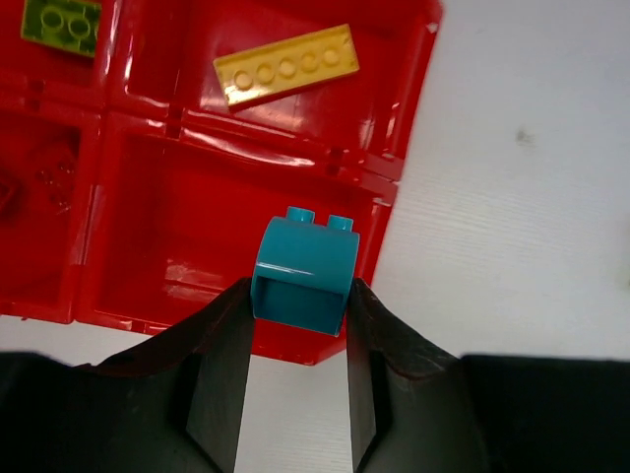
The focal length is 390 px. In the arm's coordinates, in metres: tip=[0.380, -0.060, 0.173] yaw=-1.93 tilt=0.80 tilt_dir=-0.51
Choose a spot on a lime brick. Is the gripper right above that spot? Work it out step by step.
Lime brick: at (60, 21)
Going straight down, the gripper lands at: (296, 286)
Offset right in the image ~ -0.133 m
Offset up in the image ~ 0.144 m
Image right, in the arm's axes = (cos(yaw), sin(yaw)) = (cos(-1.93), sin(-1.93)) = (-0.352, -0.936)
Image up, in the arm's axes = (-sin(yaw), cos(yaw)) = (0.936, -0.352)
Move = offset right * image right + offset up * image up = -0.133 * (-0.352, -0.936) + 0.144 * (0.936, -0.352) = (0.182, 0.074) m
New position = tip + move = (0.380, -0.060) + (0.182, 0.074) = (0.562, 0.014) m
Distance to move = sqrt(0.182**2 + 0.074**2) = 0.196 m
Lined up (within 0.02 m)? 0.196 >= 0.02, so no
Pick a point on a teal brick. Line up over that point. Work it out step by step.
Teal brick: at (306, 261)
Going straight down, the gripper lands at: (296, 286)
Offset right in the image ~ 0.002 m
Offset up in the image ~ 0.012 m
Image right, in the arm's axes = (cos(yaw), sin(yaw)) = (cos(-1.93), sin(-1.93)) = (-0.352, -0.936)
Image up, in the arm's axes = (-sin(yaw), cos(yaw)) = (0.936, -0.352)
Move = offset right * image right + offset up * image up = 0.002 * (-0.352, -0.936) + 0.012 * (0.936, -0.352) = (0.011, -0.006) m
New position = tip + move = (0.380, -0.060) + (0.011, -0.006) = (0.391, -0.066) m
Distance to move = sqrt(0.011**2 + (-0.006)**2) = 0.013 m
Lined up before moving (within 0.02 m)? 0.013 < 0.02, so yes
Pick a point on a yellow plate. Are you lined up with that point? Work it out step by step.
Yellow plate: at (287, 66)
Going straight down, the gripper lands at: (296, 286)
Offset right in the image ~ 0.007 m, ignoring height (the point only appears left of the landing spot because of the viewpoint)
Offset up in the image ~ 0.127 m
Image right, in the arm's axes = (cos(yaw), sin(yaw)) = (cos(-1.93), sin(-1.93)) = (-0.352, -0.936)
Image up, in the arm's axes = (-sin(yaw), cos(yaw)) = (0.936, -0.352)
Move = offset right * image right + offset up * image up = 0.007 * (-0.352, -0.936) + 0.127 * (0.936, -0.352) = (0.116, -0.051) m
New position = tip + move = (0.380, -0.060) + (0.116, -0.051) = (0.496, -0.111) m
Distance to move = sqrt(0.116**2 + (-0.051)**2) = 0.127 m
Lined up (within 0.02 m)? 0.127 >= 0.02, so no
